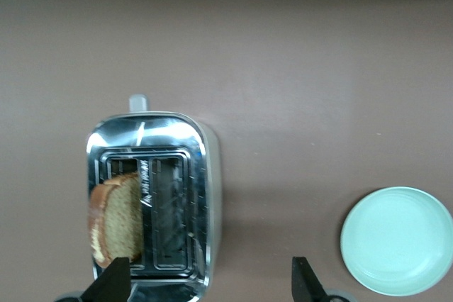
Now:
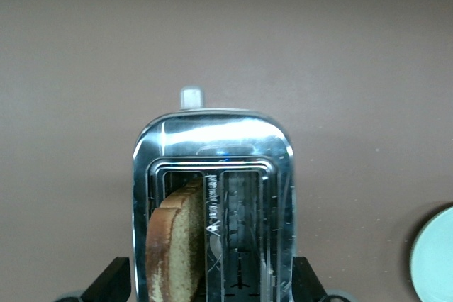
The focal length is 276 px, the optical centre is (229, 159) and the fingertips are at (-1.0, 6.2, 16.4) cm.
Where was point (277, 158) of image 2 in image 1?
[191, 147]
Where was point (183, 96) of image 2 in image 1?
[132, 102]
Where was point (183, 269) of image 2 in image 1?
[123, 231]
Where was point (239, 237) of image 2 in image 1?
[174, 211]
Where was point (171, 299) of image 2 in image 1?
[108, 248]
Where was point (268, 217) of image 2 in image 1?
[186, 192]
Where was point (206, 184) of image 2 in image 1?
[140, 167]
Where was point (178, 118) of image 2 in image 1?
[118, 119]
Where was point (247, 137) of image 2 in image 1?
[168, 132]
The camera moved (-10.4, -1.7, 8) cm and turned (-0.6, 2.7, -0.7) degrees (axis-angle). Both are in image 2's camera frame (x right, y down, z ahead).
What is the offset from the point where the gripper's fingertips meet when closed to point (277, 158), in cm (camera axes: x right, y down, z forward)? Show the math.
Match in image 1: (191, 147)
Lens distortion: small
With the camera's turn undone = (191, 147) rotated by (0.6, -2.7, 0.7) degrees = (178, 143)
Disparity in x = 178 - 277 = -99 px
Pixels from centre = 178 - 229 = -51 px
Depth = (focal length * move right - pixels from centre * move ahead) / disparity = (276 * (-10.4) - (-51) * 8) / (-99) = (-2870.4 - (-408)) / (-99) = -2462.4 / (-99) = 24.9 cm
Right of the camera = (x - centre x) * depth / focal length = (277 - 229) * 24.9 / 276 = 4.3 cm
Down from the camera = (y - centre y) * depth / focal length = (158 - 159) * 24.9 / 276 = -0.1 cm
From the fingertips = (right, down, depth) - fingertips = (4.3, -0.1, 24.9) - (-1.0, 6.2, 16.4) = (5.3, -6.3, 8.5) cm
Is that point where the fingertips would close? no
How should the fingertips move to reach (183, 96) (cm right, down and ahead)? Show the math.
Match in image 1: (132, 102)
Lens distortion: small
With the camera's turn undone = (132, 102) rotated by (0.6, -2.7, 0.7) degrees = (118, 97)
Disparity in x = 118 - 183 = -65 px
Pixels from centre = 118 - 229 = -111 px
Depth = (focal length * move right - pixels from centre * move ahead) / disparity = (276 * (-10.4) - (-111) * 8) / (-65) = (-2870.4 - (-888)) / (-65) = -1982.4 / (-65) = 30.5 cm
Right of the camera = (x - centre x) * depth / focal length = (183 - 229) * 30.5 / 276 = -5.1 cm
Down from the camera = (y - centre y) * depth / focal length = (96 - 159) * 30.5 / 276 = -7.0 cm
From the fingertips = (right, down, depth) - fingertips = (-5.1, -7.0, 30.5) - (-1.0, 6.2, 16.4) = (-4.1, -13.2, 14.1) cm
Is that point where the fingertips would close? no
